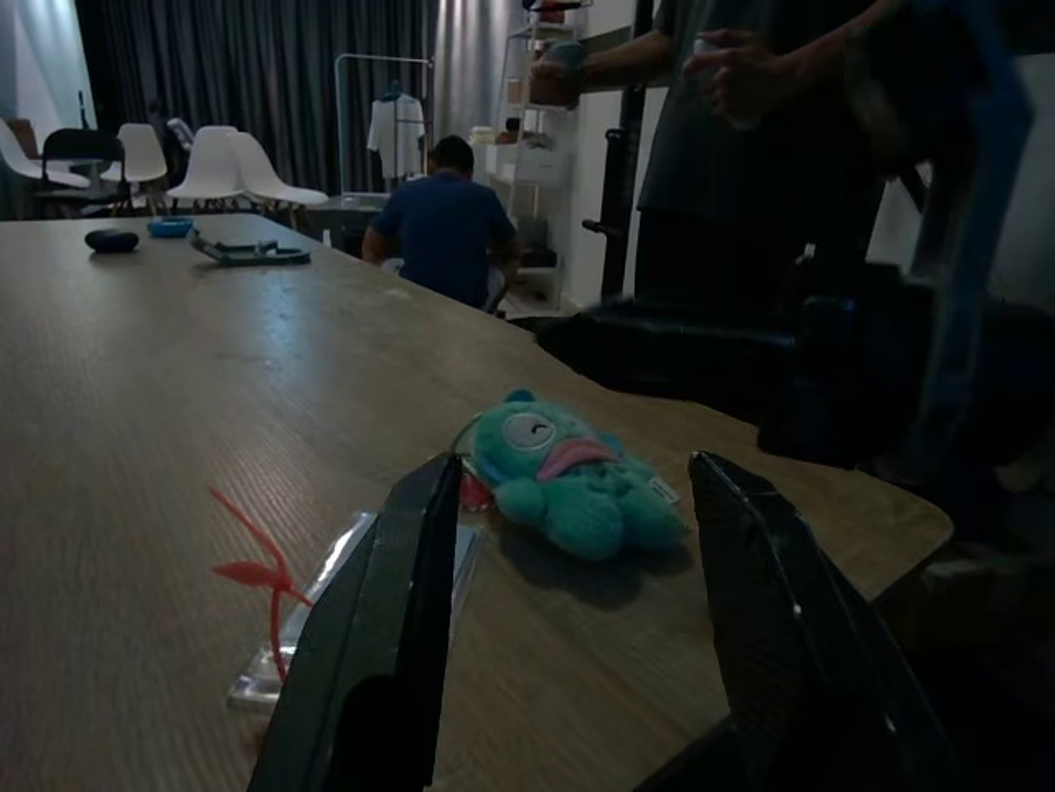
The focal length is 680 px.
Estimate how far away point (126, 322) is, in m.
0.604
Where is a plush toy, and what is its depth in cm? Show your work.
Location: (557, 477)
Opposite edges: (473, 426), (674, 543)
Apparent size = √((674 - 473)² + (543 - 426)²) = 233 px
Actual size ≈ 11.8 cm
Depth = focal length × actual size / apparent size = 680 × 11.8 / 233 = 34.4 cm
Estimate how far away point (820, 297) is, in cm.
17.2
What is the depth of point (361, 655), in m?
0.067
